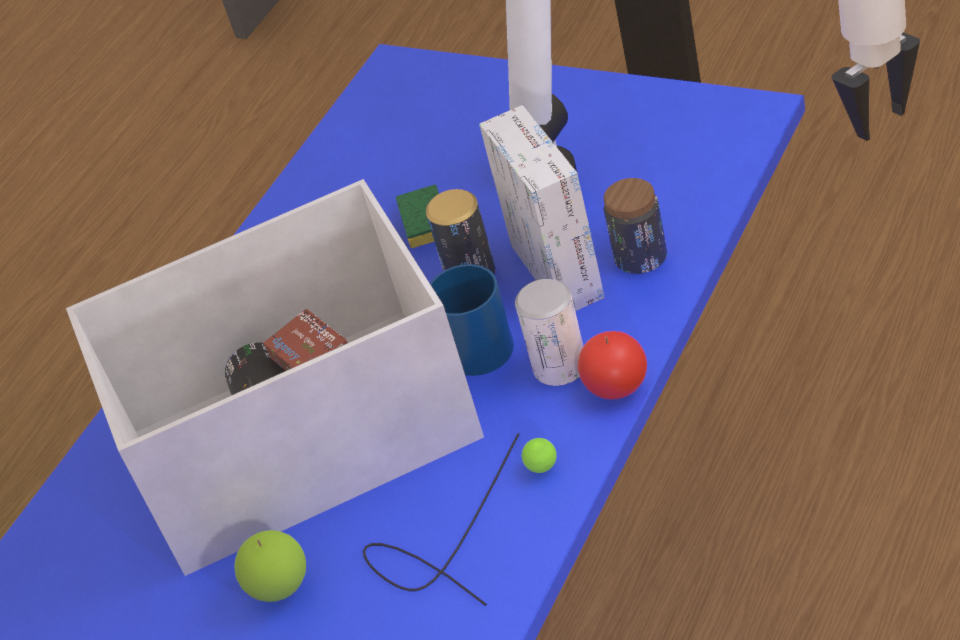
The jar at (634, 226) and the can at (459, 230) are 0.22 m apart.
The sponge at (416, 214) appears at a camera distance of 2.34 m.
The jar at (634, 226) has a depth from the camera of 2.14 m.
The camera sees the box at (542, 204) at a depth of 2.05 m.
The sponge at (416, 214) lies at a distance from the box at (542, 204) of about 0.33 m.
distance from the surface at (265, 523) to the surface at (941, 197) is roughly 1.96 m
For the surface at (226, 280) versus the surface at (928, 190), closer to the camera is the surface at (226, 280).
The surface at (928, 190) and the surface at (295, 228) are 1.83 m apart.
